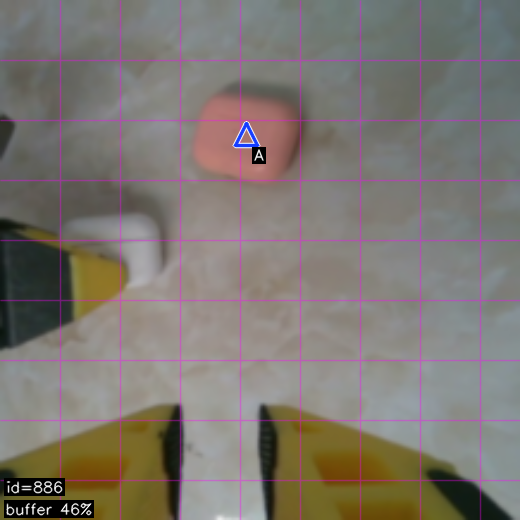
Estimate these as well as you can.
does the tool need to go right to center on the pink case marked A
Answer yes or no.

yes

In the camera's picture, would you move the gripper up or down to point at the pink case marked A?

up

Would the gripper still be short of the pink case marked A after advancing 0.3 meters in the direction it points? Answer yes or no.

no

